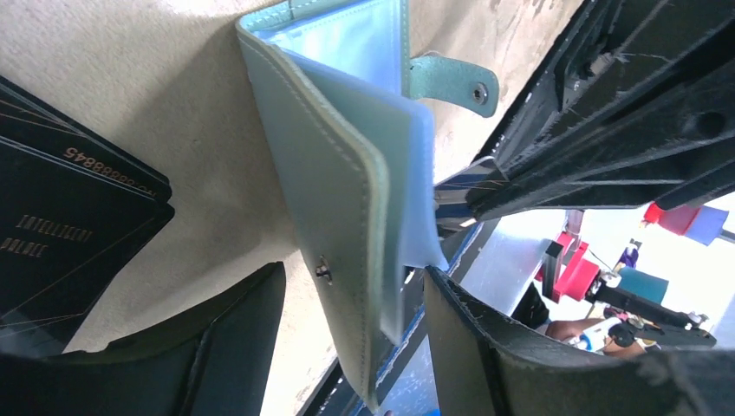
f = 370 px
Left or right: which way must the jaws travel to line up with the black VIP card near (34, 125)?
Answer:
left
The distance from the gripper fingertips to the card holder near (338, 80) is what (metres)? Leave out the unit.
Answer:
0.079
